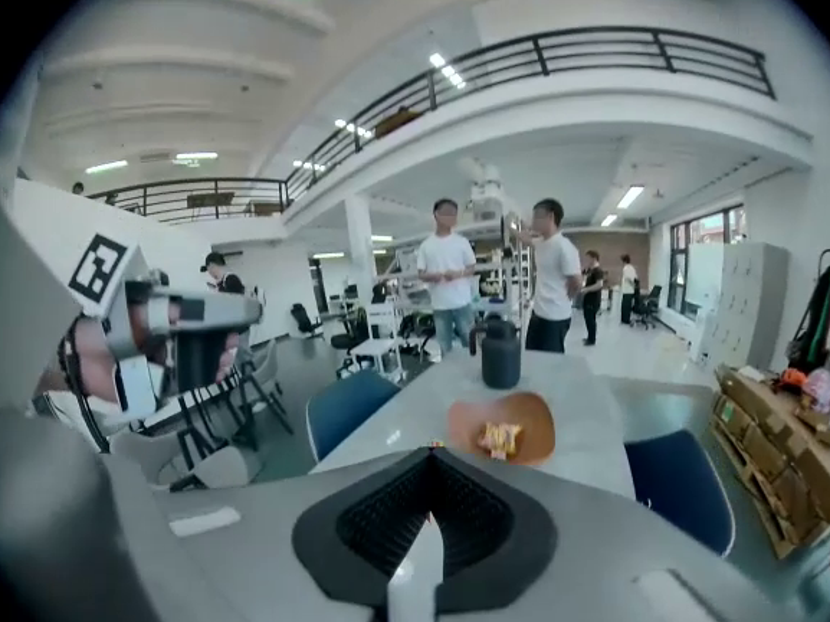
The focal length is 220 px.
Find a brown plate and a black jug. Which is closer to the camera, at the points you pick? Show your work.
Brown plate: pixel (532, 419), depth ≈ 48.9 cm
Black jug: pixel (501, 353), depth ≈ 67.6 cm
Compare the depths: 48.9 < 67.6
Closer: brown plate
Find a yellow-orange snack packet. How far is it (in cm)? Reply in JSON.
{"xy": [501, 438], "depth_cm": 45.8}
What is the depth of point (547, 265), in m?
1.356
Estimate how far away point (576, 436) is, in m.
0.462
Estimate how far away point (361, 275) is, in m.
2.984
